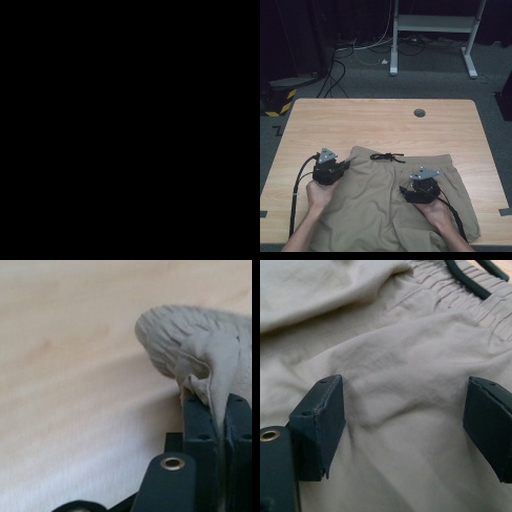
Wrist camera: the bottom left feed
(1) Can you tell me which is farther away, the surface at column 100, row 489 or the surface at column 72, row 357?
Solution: The surface at column 72, row 357 is the farther one.
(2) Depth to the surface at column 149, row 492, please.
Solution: It's roughly 0.062 metres from the lens.
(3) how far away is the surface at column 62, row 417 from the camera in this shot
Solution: Depth: 0.175 metres.
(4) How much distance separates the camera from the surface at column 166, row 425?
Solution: It's about 0.169 metres away.
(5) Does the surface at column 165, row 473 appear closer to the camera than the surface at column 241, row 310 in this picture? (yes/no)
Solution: Yes
